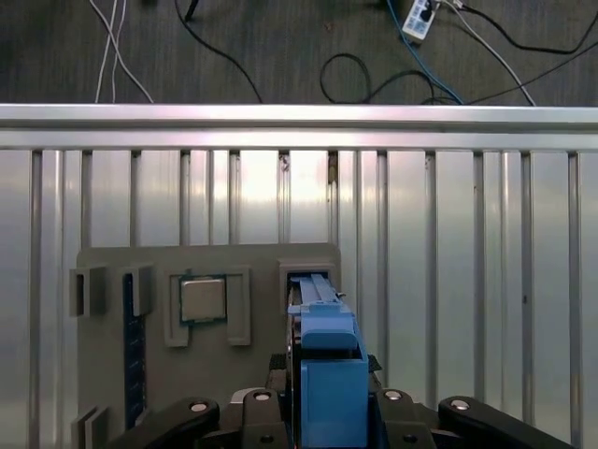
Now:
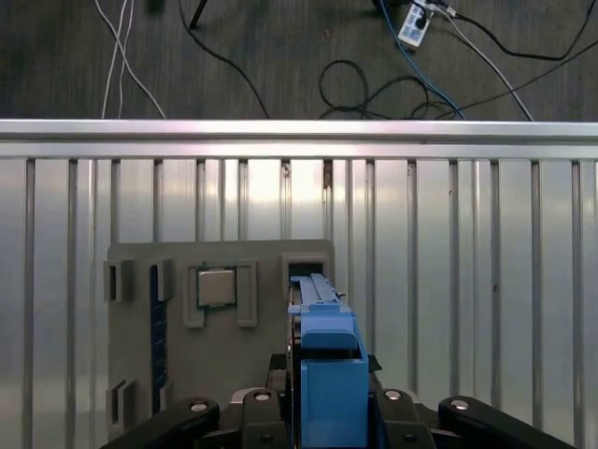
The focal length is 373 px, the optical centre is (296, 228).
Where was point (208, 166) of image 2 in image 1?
[194, 158]
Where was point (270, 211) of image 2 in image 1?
[266, 211]
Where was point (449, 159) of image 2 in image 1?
[474, 150]
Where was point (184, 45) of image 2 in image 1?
[179, 38]
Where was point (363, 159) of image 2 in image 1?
[374, 150]
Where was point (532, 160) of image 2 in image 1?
[568, 151]
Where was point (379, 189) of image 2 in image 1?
[393, 184]
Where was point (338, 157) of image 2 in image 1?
[345, 148]
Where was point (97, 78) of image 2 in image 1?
[89, 72]
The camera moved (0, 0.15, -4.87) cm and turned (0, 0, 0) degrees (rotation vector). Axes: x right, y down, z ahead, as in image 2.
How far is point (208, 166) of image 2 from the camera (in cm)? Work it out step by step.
Same point in image 1: (194, 158)
Lens distortion: small
Without the rotation = (194, 158) rotated by (0, 0, 0) degrees = (194, 158)
Shift in x = 194 − 208 = -14 px
Pixels from centre = 194 − 296 = -102 px
Depth = (focal length × move right − pixels from centre × move ahead) ÷ shift = (373 × 0 − (-102) × (-4.87)) ÷ (-14) = (0 − 496.74) ÷ (-14) = -496.74 ÷ (-14) = 35.5 cm
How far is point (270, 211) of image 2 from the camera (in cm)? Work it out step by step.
Same point in image 1: (266, 211)
Lens distortion: small
Without the rotation = (266, 211) rotated by (0, 0, 0) degrees = (266, 211)
Shift in x = 266 − 270 = -4 px, too small to triangulate
Estimated depth ≈ 35.1 cm
